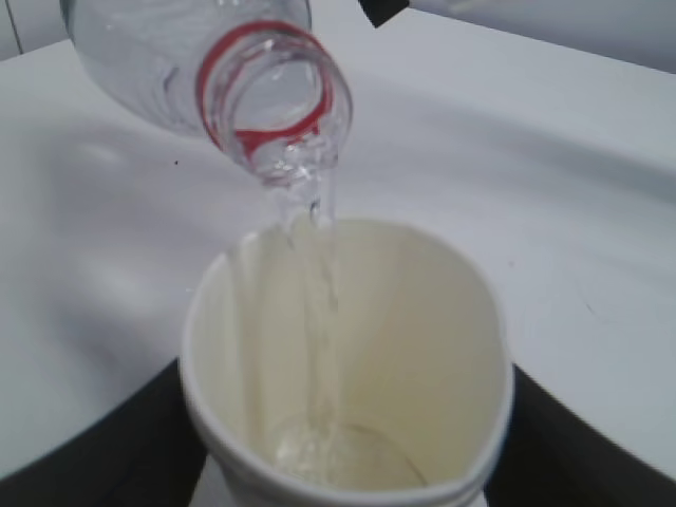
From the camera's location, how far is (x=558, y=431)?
0.085m

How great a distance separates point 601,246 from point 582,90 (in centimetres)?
24.5

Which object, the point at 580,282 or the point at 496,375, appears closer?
the point at 496,375

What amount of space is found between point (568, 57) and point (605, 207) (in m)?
0.292

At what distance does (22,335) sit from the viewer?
223 millimetres

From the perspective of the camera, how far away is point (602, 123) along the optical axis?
443 mm

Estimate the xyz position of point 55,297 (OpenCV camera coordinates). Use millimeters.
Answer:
(-130, 28, 241)

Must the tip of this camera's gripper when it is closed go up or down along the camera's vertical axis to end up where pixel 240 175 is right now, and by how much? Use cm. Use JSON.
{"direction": "up", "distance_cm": 7.0}

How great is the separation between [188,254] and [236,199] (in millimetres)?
55

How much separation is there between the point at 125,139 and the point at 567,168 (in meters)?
0.312

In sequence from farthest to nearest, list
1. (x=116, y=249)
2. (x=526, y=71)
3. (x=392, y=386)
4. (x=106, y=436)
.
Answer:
(x=526, y=71)
(x=116, y=249)
(x=392, y=386)
(x=106, y=436)

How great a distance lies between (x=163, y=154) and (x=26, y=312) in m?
0.143

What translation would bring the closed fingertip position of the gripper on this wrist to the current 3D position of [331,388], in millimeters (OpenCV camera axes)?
(-4, 13, 33)

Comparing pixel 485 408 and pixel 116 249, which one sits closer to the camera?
pixel 485 408

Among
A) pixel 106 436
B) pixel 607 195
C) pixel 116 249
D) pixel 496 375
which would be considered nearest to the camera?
pixel 106 436

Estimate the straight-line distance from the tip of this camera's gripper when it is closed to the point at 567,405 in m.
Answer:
0.145

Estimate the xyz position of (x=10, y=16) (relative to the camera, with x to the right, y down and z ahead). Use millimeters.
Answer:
(-272, -182, 433)

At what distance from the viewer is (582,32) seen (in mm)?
588

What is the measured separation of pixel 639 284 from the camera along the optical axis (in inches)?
11.26

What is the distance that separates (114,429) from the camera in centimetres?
8.3

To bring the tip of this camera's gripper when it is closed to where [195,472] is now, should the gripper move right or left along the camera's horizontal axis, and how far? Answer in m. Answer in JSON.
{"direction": "left", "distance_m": 0.031}

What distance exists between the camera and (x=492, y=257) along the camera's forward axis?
29.4 cm

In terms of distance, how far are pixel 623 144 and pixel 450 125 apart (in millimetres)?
137

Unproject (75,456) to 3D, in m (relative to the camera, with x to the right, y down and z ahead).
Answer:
(-0.038, 0.032, 0.075)

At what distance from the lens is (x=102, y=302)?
0.241m

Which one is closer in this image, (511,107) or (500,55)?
(511,107)

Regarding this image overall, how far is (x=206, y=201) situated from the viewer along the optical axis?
0.310 m
